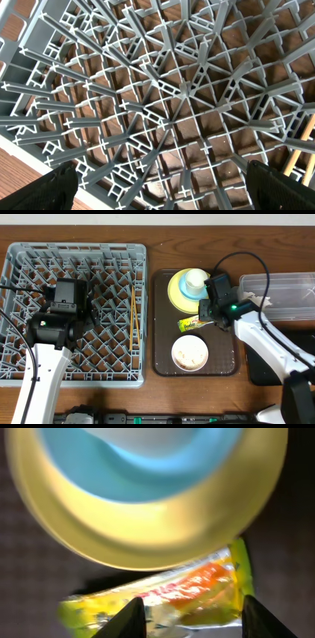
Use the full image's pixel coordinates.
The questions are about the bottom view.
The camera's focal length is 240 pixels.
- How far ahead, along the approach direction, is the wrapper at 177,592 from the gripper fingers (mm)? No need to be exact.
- Looks like 60 mm.
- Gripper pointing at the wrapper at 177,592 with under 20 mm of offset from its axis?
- no
